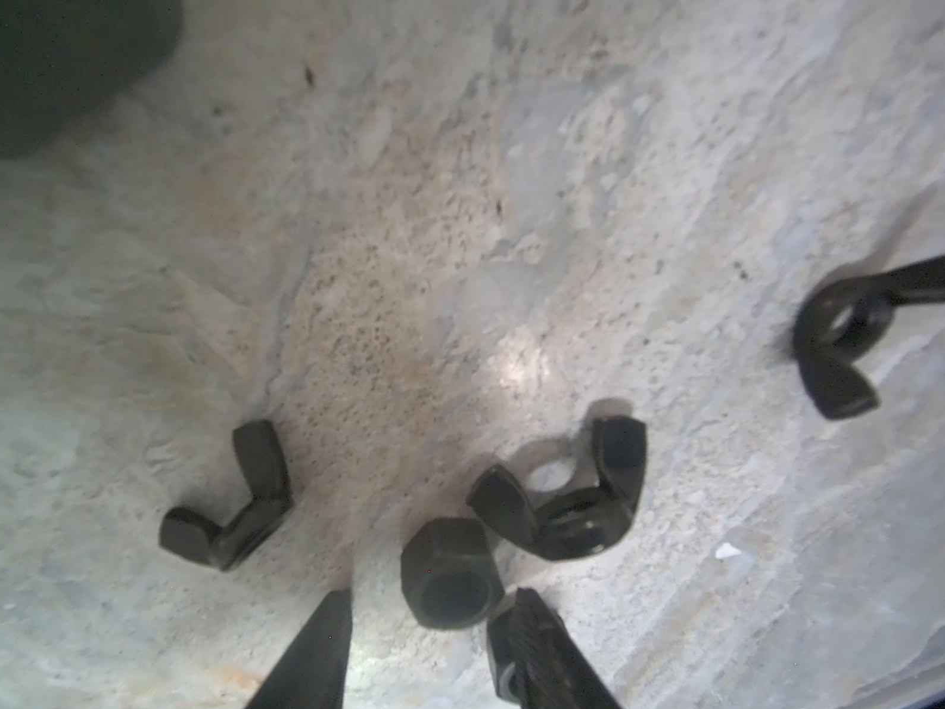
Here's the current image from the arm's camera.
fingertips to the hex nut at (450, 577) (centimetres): 1.5
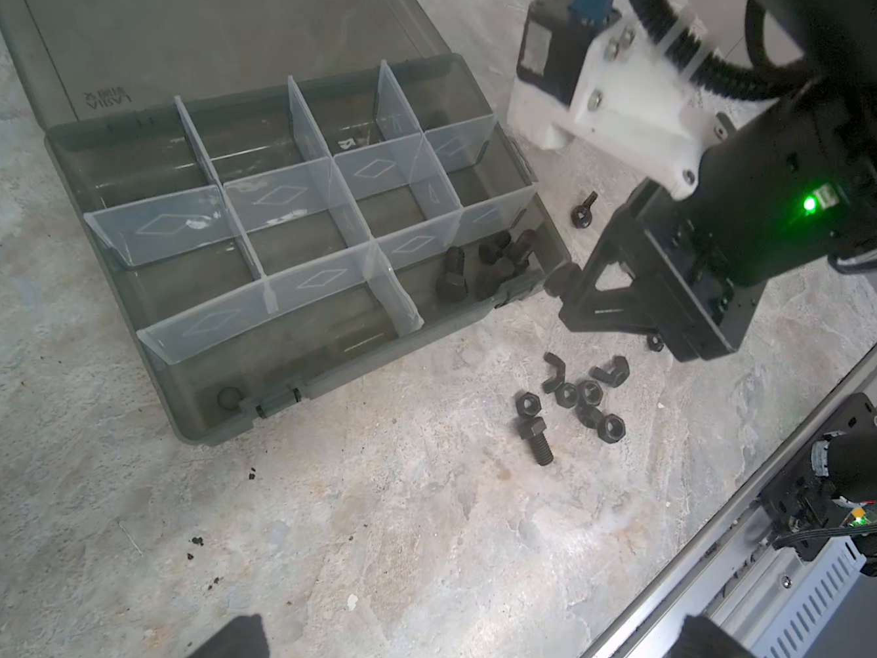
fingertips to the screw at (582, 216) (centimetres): 40.3
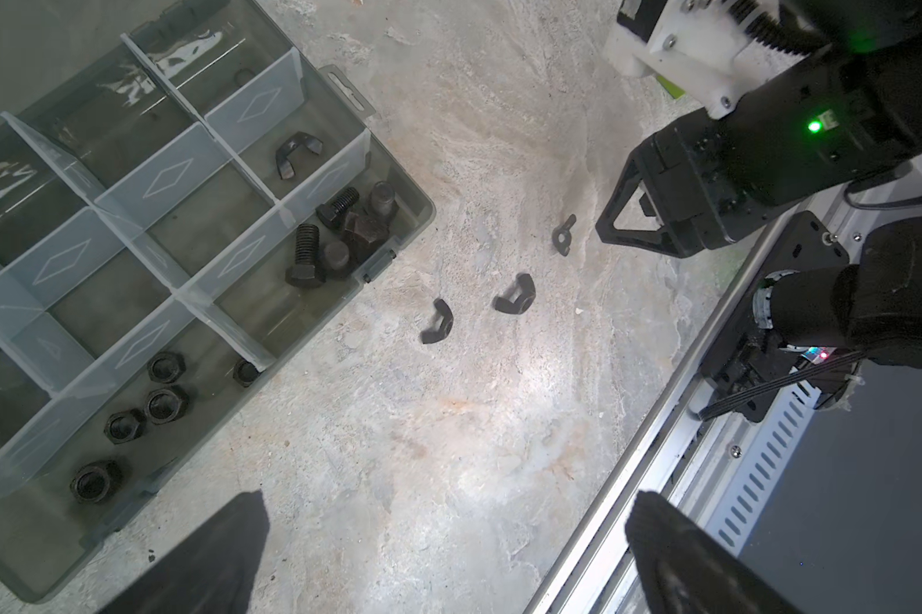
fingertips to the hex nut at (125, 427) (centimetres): 26.0
